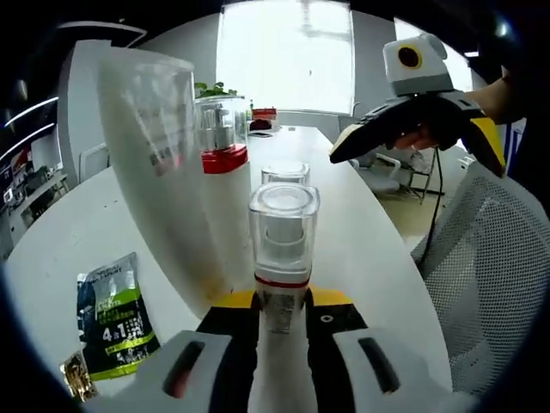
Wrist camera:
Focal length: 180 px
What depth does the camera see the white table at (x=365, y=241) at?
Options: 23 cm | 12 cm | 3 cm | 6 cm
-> 23 cm
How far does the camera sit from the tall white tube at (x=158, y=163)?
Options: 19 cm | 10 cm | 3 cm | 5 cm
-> 5 cm
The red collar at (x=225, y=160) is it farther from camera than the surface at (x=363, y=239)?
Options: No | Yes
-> No
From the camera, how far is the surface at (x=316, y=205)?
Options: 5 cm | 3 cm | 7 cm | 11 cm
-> 7 cm
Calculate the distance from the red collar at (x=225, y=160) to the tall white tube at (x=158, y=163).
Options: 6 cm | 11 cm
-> 6 cm
